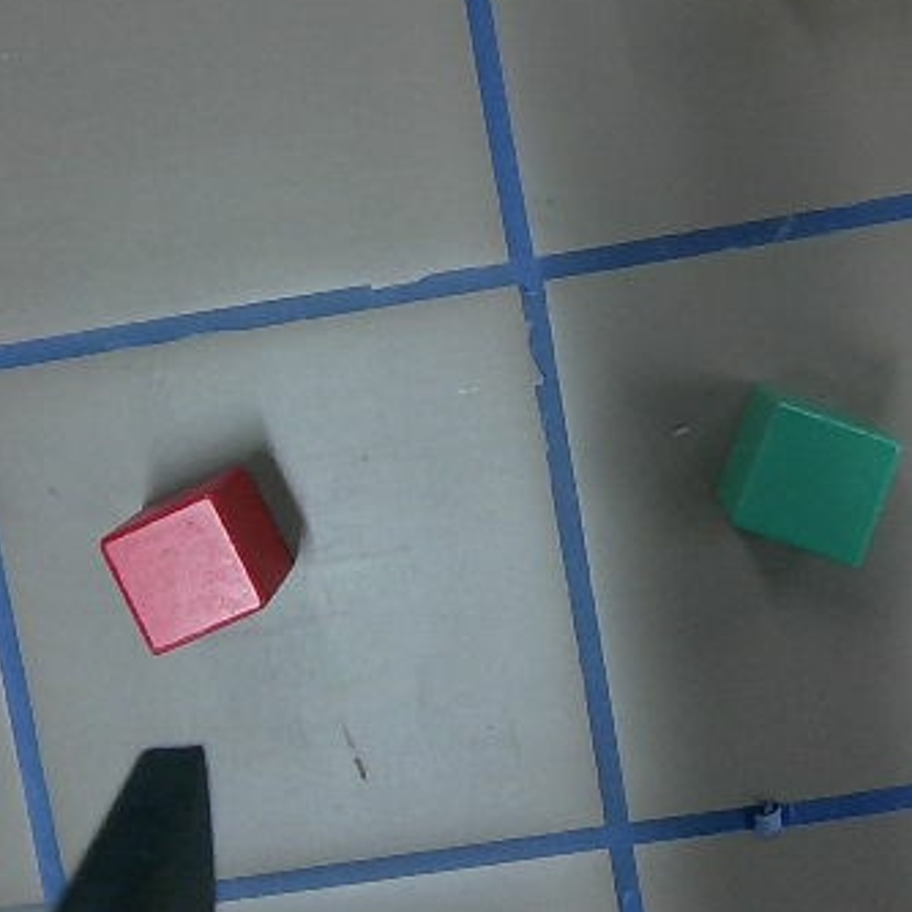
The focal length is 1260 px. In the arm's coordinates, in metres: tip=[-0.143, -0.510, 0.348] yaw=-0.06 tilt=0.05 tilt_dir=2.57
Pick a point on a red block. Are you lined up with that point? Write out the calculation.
Red block: pixel (197, 561)
Where the gripper would land: (559, 384)
Offset right in the picture ≈ -0.135 m
Offset up in the picture ≈ -0.058 m
Picture right, in the arm's axes = (cos(yaw), sin(yaw)) = (cos(-0.06), sin(-0.06)) = (0.998, -0.060)
Picture up, in the arm's axes = (-sin(yaw), cos(yaw)) = (0.060, 0.998)
Move = offset right × picture right + offset up × picture up = -0.135 × (0.998, -0.060) + (-0.058) × (0.060, 0.998) = (-0.138, -0.050) m
Target = tip + move = (-0.143, -0.510) + (-0.138, -0.050) = (-0.281, -0.560) m
Distance to move = √((-0.138)² + (-0.050)²) = 0.147 m
Lined up (within 0.02 m)? 0.147 ≥ 0.02, so no
